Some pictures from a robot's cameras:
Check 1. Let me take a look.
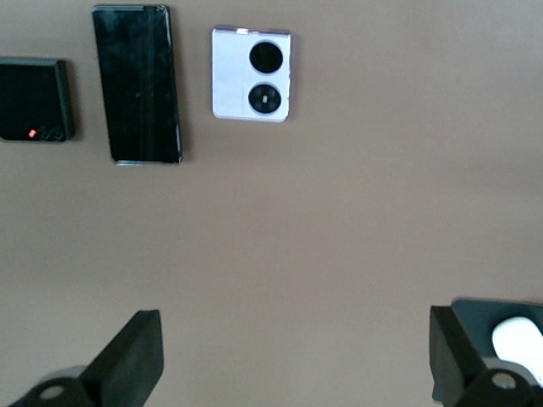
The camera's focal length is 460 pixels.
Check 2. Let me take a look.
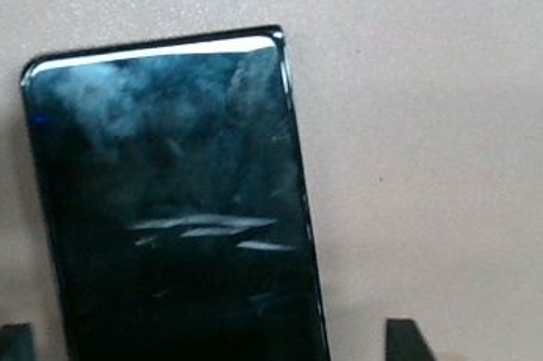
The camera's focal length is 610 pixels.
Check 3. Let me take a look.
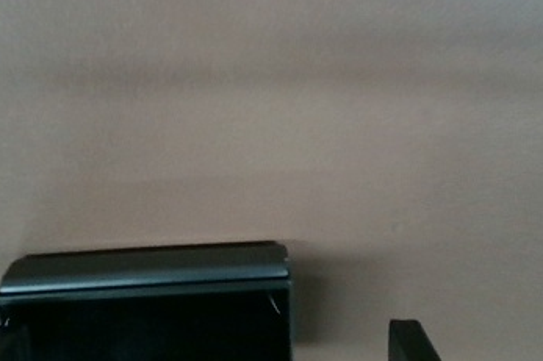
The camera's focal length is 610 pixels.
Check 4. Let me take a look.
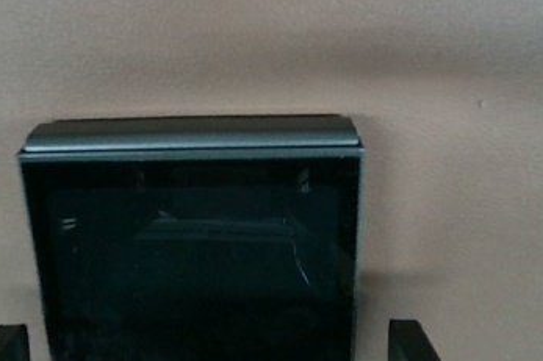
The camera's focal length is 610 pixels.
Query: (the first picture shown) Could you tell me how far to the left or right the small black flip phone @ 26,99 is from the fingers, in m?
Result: left: 0.286
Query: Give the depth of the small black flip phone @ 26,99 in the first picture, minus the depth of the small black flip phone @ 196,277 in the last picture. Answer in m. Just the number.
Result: 0.311
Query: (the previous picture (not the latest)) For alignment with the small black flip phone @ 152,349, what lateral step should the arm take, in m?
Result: left: 0.014
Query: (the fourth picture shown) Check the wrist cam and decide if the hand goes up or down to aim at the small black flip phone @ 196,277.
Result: up
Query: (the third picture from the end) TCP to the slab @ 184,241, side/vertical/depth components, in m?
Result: left: 0.008, up: 0.025, forward: 0.003
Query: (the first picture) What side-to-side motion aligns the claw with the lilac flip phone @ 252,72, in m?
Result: left: 0.062
